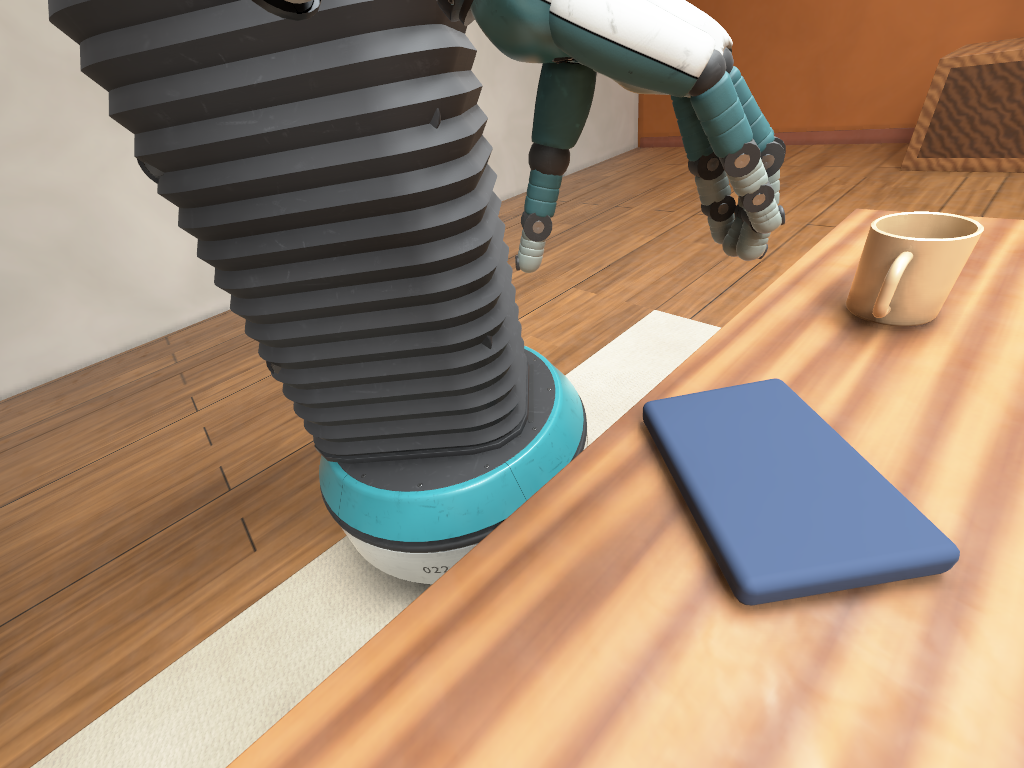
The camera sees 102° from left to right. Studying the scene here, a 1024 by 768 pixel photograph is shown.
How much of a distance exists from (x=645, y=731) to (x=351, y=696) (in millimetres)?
171

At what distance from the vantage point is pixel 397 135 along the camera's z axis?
1.416ft

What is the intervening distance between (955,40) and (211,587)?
162.01 inches

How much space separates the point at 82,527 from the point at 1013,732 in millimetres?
1627

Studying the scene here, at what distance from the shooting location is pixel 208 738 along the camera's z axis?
64.3 cm

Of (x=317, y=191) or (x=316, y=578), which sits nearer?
(x=317, y=191)

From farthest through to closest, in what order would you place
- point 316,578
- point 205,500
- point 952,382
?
point 205,500 > point 316,578 > point 952,382

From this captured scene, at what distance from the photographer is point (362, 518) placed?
2.270ft

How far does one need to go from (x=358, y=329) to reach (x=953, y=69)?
2.981 meters

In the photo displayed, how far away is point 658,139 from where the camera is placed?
3.712 m

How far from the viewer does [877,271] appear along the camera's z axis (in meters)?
0.432

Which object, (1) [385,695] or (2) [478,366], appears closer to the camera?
(1) [385,695]

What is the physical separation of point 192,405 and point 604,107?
3634 mm

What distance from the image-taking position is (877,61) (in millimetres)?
2537

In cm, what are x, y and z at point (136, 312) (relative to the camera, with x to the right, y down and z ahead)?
(-176.8, -33.7, 195.0)

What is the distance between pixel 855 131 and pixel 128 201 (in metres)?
4.157

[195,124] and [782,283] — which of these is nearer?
[195,124]

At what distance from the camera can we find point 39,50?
1512 mm

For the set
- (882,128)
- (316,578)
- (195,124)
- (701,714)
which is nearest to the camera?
(701,714)

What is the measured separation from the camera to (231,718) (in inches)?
25.95

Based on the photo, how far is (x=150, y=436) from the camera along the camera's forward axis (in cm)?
136.0

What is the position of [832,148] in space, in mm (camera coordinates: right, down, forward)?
(2154, -1583, 2783)

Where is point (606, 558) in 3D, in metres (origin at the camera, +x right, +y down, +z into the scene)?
(0.067, 0.124, 0.295)
